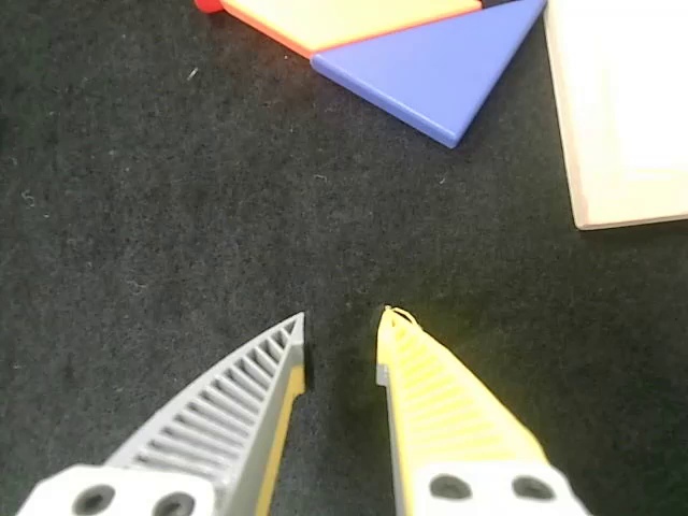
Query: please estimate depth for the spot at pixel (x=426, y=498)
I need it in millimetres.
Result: It's roughly 72 millimetres from the lens.
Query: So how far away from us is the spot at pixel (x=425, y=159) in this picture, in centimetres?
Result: It's 14 centimetres away.
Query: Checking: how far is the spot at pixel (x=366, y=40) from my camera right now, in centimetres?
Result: Approximately 14 centimetres.
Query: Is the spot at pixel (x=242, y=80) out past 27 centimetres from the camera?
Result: Nope
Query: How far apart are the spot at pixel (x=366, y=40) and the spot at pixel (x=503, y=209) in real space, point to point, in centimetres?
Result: approx 6 centimetres
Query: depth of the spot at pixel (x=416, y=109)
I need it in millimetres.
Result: About 131 millimetres from the camera.
